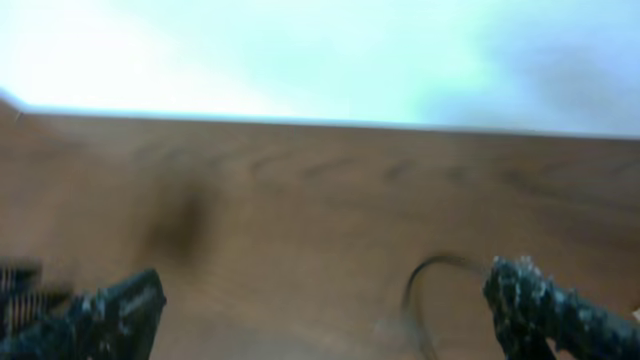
I'd like the distance from the camera to point x=131, y=338. Measure in millimetres.
Approx. 83 mm
For this image, determine the depth of point x=72, y=209. Measure in millimetres.
Approx. 669 mm
Estimate depth: point x=568, y=316. Measure in millimetres.
Approx. 68 mm
whether point x=624, y=283 is farther from the viewer than point x=228, y=308
No
depth of point x=545, y=36
Measure in millimetres.
Approx. 351 mm
How far back from the lens is point x=610, y=205? Measure in millimetres.
Approx. 401 mm
